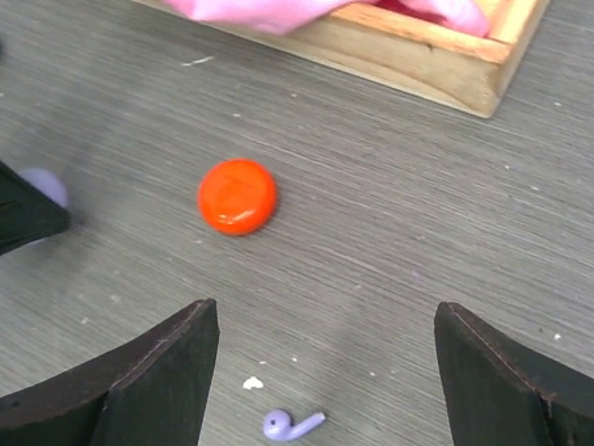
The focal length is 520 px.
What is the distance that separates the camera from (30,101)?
1.342 ft

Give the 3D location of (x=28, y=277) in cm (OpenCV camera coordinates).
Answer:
(-17.5, 3.6, 34.5)

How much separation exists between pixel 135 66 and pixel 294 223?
0.19 m

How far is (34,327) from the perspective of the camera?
1.081ft

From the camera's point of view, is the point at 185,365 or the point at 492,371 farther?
the point at 185,365

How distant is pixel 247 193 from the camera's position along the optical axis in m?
0.32

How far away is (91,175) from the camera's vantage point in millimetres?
369

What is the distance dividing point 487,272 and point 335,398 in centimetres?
11.2

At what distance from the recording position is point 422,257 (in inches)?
11.79

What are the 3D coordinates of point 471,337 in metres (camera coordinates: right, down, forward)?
(0.038, 0.025, 0.109)

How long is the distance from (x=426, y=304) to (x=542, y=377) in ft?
0.68

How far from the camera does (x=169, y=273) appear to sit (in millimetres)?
327

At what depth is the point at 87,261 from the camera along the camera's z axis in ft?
1.12

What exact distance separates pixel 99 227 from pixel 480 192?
24.8 cm

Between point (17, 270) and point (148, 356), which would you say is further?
point (17, 270)

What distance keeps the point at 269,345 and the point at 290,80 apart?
0.19 metres

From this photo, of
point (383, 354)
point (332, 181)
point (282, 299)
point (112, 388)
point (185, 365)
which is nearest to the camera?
point (112, 388)

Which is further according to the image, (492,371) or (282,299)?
(282,299)

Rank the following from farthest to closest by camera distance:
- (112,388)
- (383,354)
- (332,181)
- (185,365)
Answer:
(332,181) > (383,354) > (185,365) > (112,388)

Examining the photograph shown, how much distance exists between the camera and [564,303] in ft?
0.90

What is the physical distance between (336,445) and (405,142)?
0.19 m

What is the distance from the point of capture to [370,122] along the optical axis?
0.34 metres

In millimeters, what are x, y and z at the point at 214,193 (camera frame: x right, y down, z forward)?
(-50, -18, 322)
